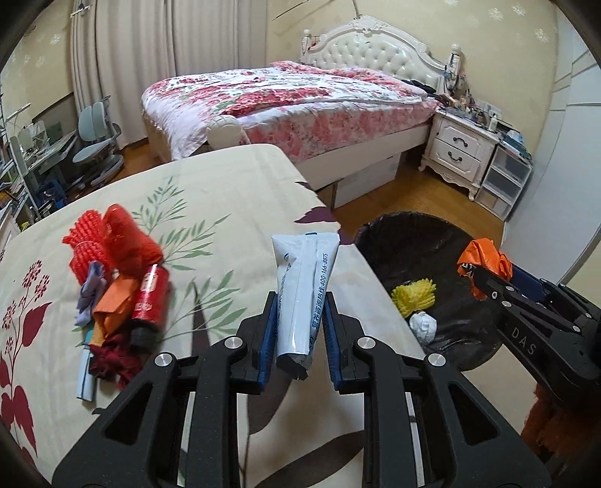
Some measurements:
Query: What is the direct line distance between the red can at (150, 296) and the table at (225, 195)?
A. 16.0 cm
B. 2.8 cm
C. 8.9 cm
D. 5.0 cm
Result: A.
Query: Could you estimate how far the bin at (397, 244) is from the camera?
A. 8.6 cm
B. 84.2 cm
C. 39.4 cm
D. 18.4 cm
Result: C.
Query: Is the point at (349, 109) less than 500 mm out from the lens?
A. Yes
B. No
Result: B.
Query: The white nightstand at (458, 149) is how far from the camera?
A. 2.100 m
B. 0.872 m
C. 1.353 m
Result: C.
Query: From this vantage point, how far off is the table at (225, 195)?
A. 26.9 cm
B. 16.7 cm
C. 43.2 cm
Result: A.
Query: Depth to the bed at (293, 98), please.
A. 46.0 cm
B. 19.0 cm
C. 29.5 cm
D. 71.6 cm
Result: D.
